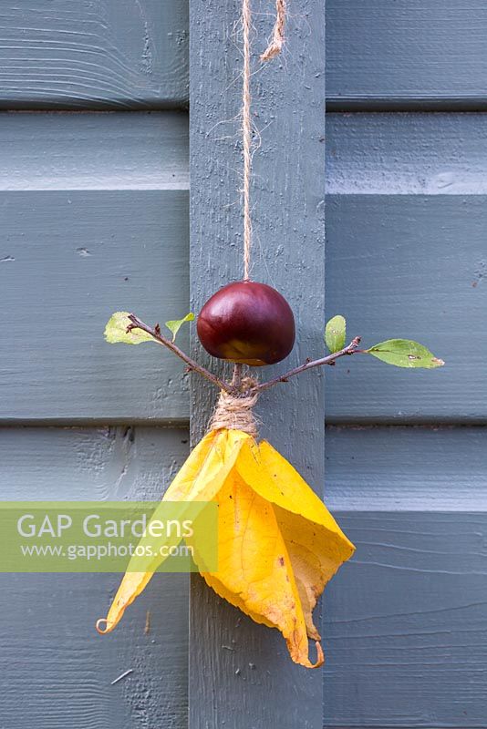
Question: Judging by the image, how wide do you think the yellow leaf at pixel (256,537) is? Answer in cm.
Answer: Roughly 8.4 cm

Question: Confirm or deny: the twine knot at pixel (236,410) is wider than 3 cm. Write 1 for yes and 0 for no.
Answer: 0

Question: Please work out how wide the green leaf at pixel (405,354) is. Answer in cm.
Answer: Roughly 0.9 cm

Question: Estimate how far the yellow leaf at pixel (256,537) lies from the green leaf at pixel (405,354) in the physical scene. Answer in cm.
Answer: Roughly 7.9 cm

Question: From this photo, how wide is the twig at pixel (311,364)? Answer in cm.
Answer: Roughly 0.2 cm

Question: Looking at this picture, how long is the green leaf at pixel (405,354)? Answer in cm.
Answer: Roughly 2.7 cm

